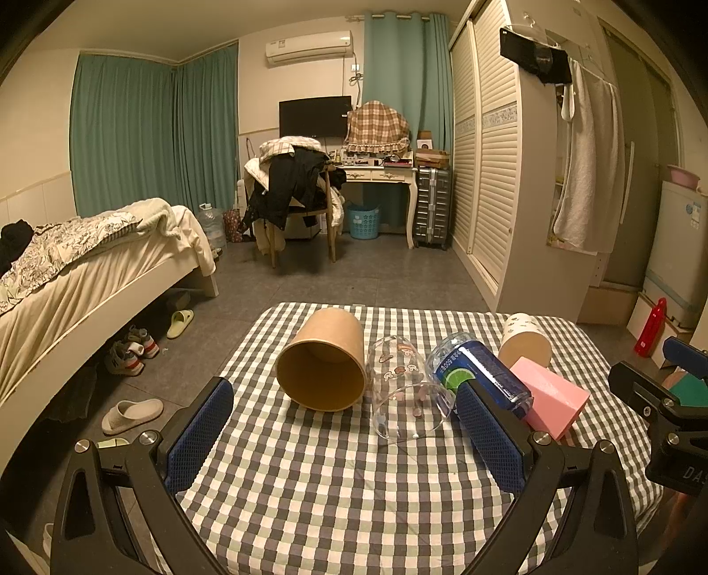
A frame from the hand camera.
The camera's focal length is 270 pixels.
Query: Tell me the distance between the camera and the point at (418, 234).
(1) 3.37 meters
(2) 4.92 meters
(3) 2.32 meters
Result: (3) 2.32 meters
Query: Tell me if the point at (448, 118) is nearer to the camera than 5 meters.
(1) Yes
(2) No
Result: (1) Yes
Query: Relative to the camera, is the point at (401, 190) farther off than the point at (345, 389)?
(1) No
(2) Yes
Result: (2) Yes
Query: The point at (342, 117) — depth?
(1) 8.84 meters
(2) 4.43 meters
(3) 2.22 meters
Result: (3) 2.22 meters
Query: Find the distance between the point at (126, 393) and the camera.
(1) 3.04 meters
(2) 0.86 meters
(3) 1.62 meters
Result: (2) 0.86 meters
Query: Depth estimate for the point at (385, 447), please.
(1) 0.12 meters
(2) 0.23 meters
Result: (2) 0.23 meters
Query: Could you work out the distance between the point at (345, 389) and the point at (342, 117)?
(1) 2.71 meters
(2) 4.69 meters
(3) 1.57 meters
(4) 0.91 meters
Result: (1) 2.71 meters
Query: Any idea how far the point at (126, 393) is from the point at (418, 234)?
(1) 1.20 meters
(2) 0.60 meters
(3) 2.40 meters
Result: (3) 2.40 meters
